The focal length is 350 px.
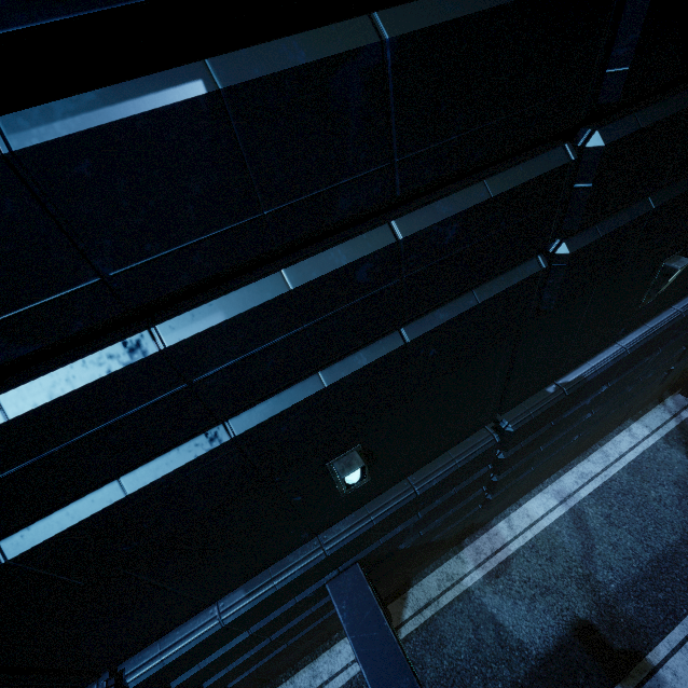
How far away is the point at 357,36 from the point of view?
1.46 metres

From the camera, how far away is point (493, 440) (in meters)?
5.34

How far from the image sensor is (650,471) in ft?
32.6

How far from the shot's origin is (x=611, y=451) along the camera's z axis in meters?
10.5

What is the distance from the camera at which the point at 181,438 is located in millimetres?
2229

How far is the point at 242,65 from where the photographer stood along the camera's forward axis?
4.41ft

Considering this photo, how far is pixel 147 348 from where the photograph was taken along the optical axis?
1.80 m

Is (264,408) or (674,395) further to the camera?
(674,395)

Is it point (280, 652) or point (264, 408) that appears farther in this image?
point (280, 652)

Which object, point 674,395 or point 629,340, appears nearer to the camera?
point 629,340

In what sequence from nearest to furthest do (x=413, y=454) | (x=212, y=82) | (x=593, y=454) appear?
(x=212, y=82)
(x=413, y=454)
(x=593, y=454)

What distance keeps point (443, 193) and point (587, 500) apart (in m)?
11.1

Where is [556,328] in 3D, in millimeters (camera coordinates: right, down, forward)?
(2792, -202, 4518)

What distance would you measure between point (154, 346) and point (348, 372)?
1359 mm

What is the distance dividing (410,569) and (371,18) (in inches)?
393

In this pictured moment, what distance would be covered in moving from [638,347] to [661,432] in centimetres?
694

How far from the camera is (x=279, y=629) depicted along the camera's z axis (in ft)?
18.1

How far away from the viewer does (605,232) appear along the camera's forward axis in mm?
3314

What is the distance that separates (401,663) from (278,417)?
4236 mm

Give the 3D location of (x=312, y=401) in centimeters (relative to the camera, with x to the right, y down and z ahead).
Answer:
(-24, 44, 265)

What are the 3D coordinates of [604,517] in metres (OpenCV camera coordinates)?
(7.07, 4.70, 9.36)

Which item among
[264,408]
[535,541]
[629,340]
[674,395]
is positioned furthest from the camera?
[674,395]

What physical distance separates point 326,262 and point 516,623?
10308 mm
